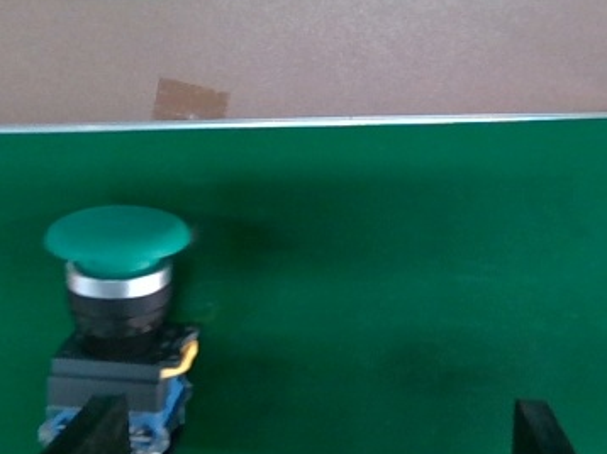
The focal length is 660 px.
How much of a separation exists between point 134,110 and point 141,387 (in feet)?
0.422

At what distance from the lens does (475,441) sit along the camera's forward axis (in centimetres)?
21.9

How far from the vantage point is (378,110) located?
269 millimetres

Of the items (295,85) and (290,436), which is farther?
(295,85)

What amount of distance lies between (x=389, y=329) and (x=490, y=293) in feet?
0.114

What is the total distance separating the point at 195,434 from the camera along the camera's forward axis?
22.5 cm

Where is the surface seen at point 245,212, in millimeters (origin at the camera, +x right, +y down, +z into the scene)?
(-18, -5, 208)

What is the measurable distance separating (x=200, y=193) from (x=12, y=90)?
0.122m

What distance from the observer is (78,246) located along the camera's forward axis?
0.629 ft

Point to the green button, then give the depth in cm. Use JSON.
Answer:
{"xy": [116, 310], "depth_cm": 19.1}

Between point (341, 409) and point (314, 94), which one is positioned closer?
point (341, 409)

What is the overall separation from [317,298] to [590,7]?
16.5 cm

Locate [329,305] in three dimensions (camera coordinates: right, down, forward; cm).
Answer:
(0.9, 2.5, 21.3)

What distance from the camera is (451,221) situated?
0.205 m

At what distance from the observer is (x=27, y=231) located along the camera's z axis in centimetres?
21.4

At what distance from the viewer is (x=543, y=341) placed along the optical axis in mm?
211

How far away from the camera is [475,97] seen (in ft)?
0.870

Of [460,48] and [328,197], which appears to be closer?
[328,197]
